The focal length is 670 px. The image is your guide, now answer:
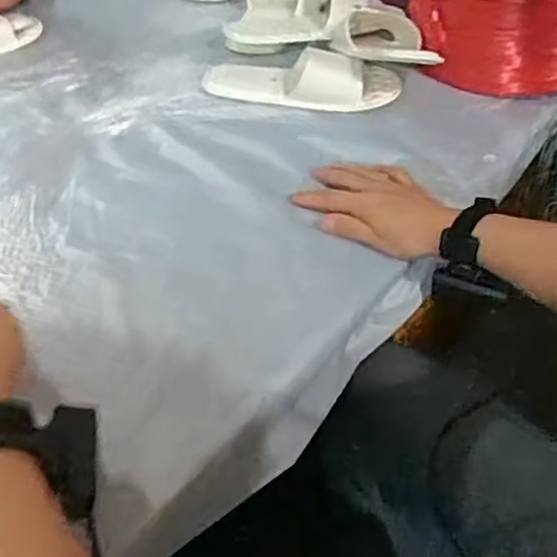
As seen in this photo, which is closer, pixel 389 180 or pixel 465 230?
pixel 465 230

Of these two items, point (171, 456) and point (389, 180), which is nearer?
point (171, 456)

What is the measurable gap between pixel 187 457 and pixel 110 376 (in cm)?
9.6

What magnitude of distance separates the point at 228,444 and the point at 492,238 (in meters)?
0.270

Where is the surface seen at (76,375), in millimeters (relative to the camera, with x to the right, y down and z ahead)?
(-163, 78, 550)

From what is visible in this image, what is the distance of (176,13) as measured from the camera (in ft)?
3.403

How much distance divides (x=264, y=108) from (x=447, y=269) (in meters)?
0.331

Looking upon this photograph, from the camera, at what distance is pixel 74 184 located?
72.6 centimetres

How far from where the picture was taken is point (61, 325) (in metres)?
0.587

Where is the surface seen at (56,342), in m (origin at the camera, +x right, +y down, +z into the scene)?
(-0.188, 0.053, 0.574)

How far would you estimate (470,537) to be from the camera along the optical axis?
57.4 centimetres

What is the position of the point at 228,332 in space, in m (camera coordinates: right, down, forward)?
(-0.043, 0.047, 0.587)

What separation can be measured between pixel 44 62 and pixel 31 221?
344mm

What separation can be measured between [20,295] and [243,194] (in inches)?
9.51

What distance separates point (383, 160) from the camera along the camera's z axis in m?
0.727

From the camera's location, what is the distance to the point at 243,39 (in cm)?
90.9

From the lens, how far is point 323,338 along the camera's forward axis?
1.926ft

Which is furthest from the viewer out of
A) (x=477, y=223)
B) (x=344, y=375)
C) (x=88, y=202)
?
(x=88, y=202)

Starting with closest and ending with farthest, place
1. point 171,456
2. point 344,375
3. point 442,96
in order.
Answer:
point 171,456, point 344,375, point 442,96

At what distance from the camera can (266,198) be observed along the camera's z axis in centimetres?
69.9

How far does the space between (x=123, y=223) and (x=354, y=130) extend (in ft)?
0.935

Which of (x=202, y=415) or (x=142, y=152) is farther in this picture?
(x=142, y=152)

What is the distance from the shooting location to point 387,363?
706 mm
